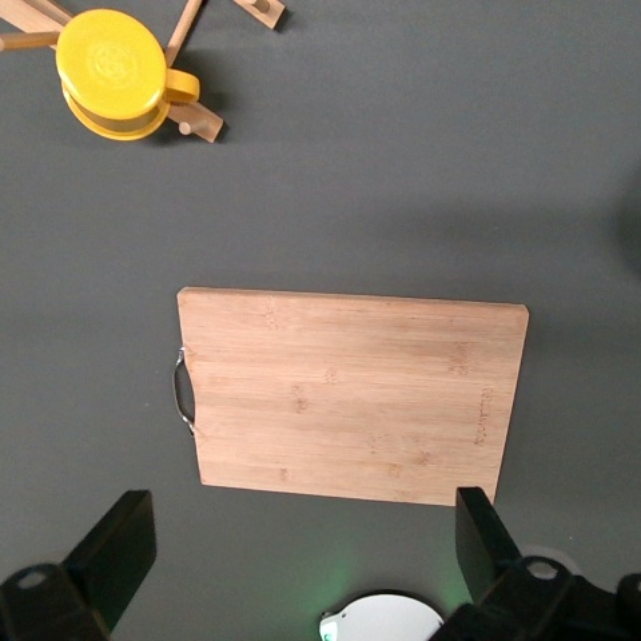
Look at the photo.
Query: How far must the arm move sideways so the gripper is aligned with the wooden cutting board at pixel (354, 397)?
Result: Right: 25 mm.
Query: Tell me whether the jaws would still fall short of the wooden cutting board once pushed 800 mm along their axis. (yes/no)
Result: No.
